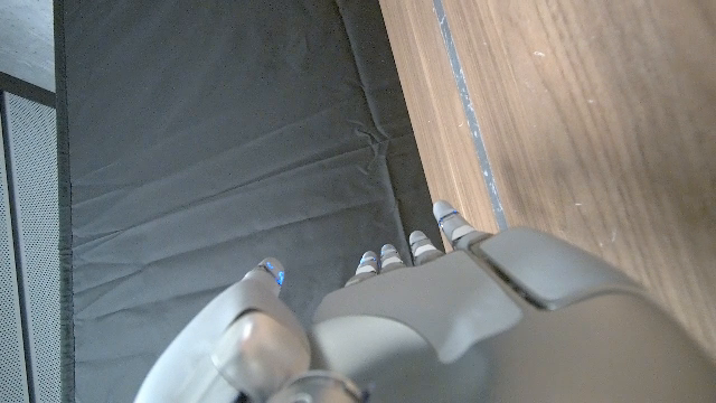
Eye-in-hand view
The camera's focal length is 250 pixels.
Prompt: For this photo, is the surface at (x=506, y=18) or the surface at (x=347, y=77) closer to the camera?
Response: The surface at (x=506, y=18)

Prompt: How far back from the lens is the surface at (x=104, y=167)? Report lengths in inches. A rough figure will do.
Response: 24 inches

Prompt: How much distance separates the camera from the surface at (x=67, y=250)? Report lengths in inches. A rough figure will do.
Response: 23 inches

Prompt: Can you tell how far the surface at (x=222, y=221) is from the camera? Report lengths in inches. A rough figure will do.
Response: 21 inches

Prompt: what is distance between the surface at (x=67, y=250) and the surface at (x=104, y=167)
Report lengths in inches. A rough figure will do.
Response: 8 inches

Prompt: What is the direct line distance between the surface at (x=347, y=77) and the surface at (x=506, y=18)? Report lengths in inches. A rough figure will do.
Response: 16 inches

